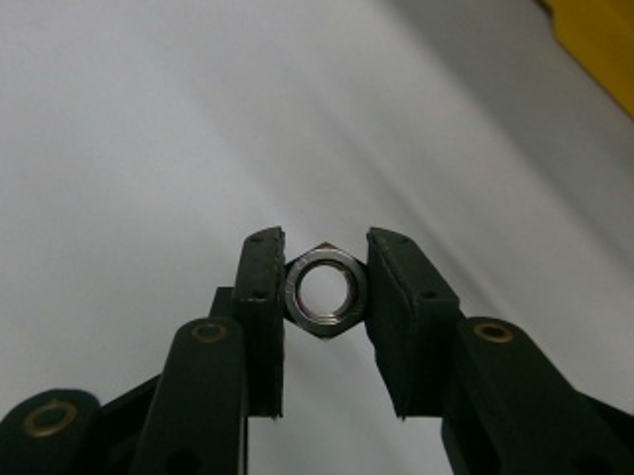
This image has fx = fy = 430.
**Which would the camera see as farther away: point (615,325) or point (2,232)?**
Point (615,325).

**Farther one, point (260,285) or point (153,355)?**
Point (153,355).

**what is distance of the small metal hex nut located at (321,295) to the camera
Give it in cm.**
14.5 cm.

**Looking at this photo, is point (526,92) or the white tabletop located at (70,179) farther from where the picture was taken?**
Point (526,92).

